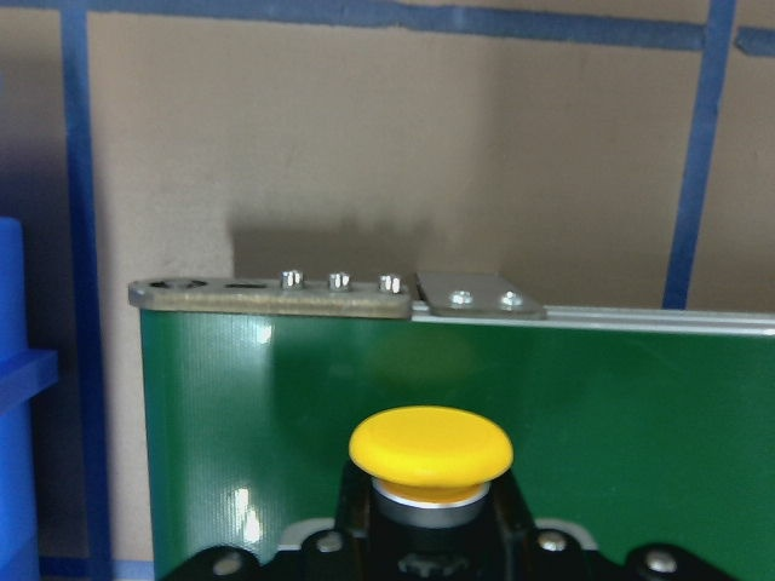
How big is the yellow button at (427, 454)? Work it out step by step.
Real size ~ 3.9 cm
Opposite edges: (350, 454), (512, 454)
Size in the image = 512 - 350 = 162 px
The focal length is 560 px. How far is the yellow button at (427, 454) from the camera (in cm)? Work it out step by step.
Depth = focal length * real size / size in the image = 560 * 3.9 / 162 = 13.5 cm
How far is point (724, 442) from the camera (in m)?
0.17
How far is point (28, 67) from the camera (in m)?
0.21
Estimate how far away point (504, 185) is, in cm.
22.1
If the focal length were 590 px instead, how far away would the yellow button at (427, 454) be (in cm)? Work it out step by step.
Depth = focal length * real size / size in the image = 590 * 3.9 / 162 = 14.2 cm
